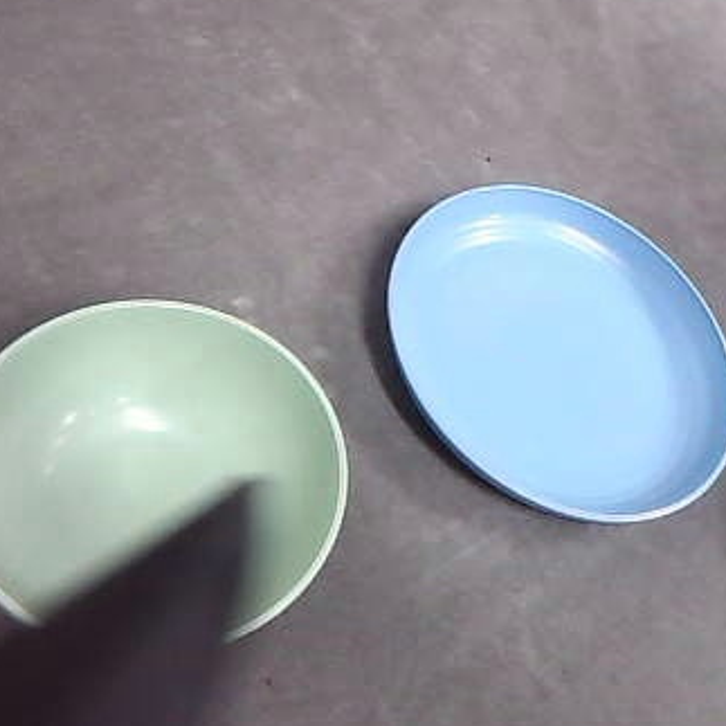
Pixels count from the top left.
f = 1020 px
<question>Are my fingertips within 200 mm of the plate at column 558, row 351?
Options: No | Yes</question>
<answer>No</answer>
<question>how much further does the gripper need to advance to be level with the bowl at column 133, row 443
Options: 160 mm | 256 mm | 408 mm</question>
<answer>256 mm</answer>
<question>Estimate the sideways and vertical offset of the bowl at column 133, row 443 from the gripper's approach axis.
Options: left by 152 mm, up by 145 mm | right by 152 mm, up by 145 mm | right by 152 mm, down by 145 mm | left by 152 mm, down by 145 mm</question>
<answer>left by 152 mm, down by 145 mm</answer>
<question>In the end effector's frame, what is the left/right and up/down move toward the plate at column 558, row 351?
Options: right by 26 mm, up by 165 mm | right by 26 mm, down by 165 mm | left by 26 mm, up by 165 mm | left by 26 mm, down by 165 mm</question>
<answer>right by 26 mm, down by 165 mm</answer>
